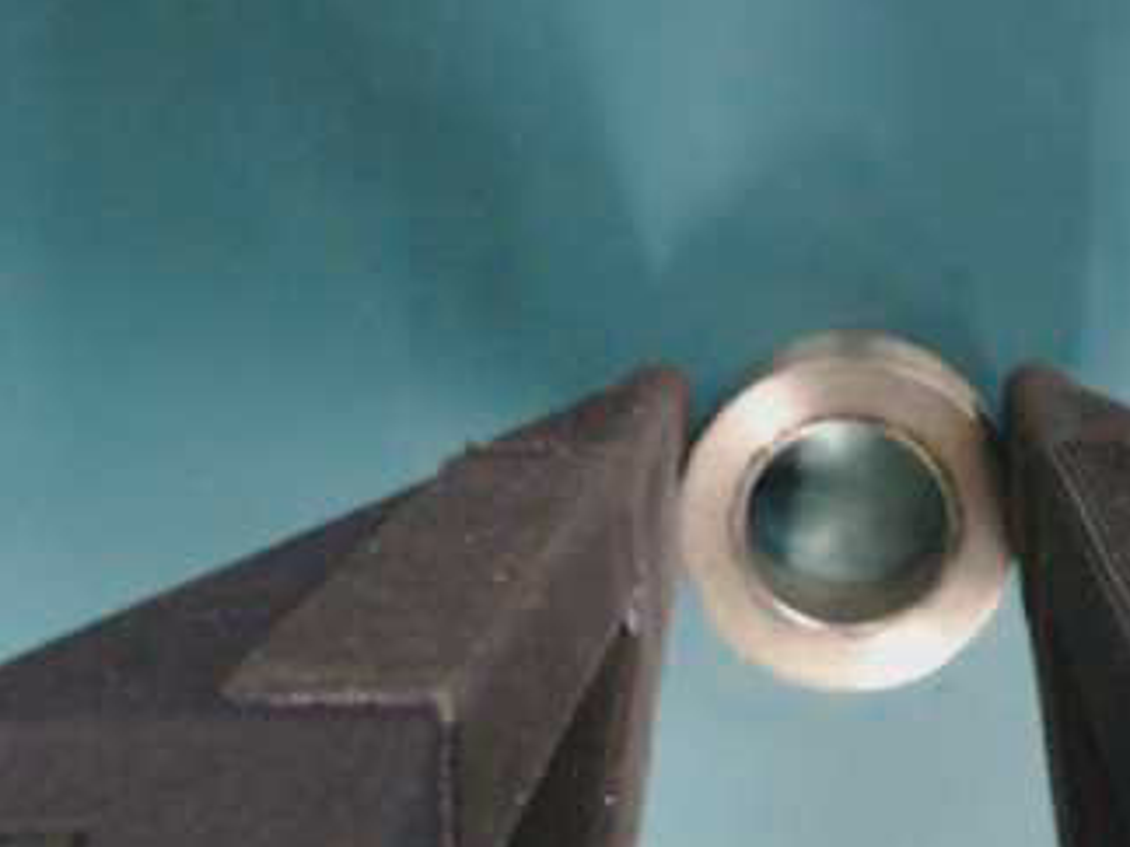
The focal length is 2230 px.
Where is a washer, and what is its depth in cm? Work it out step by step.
Position in the image: (844, 512)
Edge pixels: (828, 336), (860, 688)
Span in pixels = √((860 − 828)² + (688 − 336)²) = 353 px
Actual span ≈ 2.6 cm
Depth = focal length × actual span / span in pixels = 2230 × 2.6 / 353 = 16.4 cm
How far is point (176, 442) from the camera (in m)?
0.17
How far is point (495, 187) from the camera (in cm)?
16.3
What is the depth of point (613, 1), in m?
0.16
